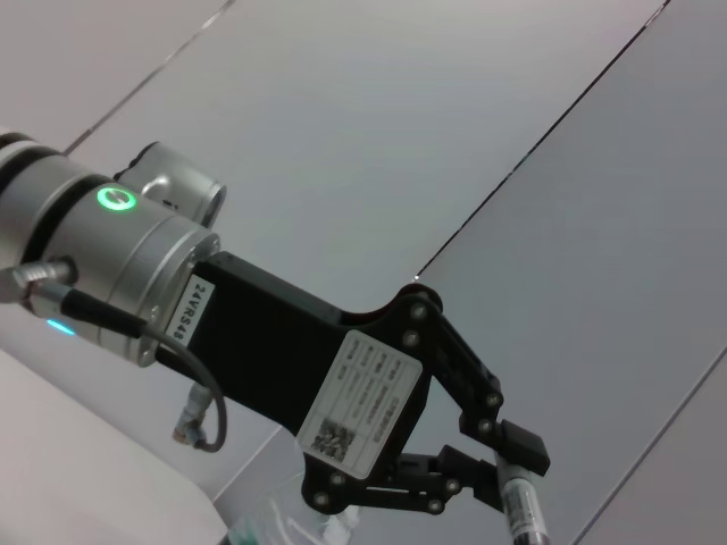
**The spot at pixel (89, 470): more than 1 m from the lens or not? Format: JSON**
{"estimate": false}

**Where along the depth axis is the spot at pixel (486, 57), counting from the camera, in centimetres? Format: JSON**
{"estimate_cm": 87.5}

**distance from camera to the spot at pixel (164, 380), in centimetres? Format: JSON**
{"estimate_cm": 78.5}

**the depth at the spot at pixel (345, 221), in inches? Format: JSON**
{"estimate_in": 32.9}

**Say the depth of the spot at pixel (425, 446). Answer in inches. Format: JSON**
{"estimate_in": 28.2}

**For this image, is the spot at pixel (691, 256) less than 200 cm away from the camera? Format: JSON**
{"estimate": true}

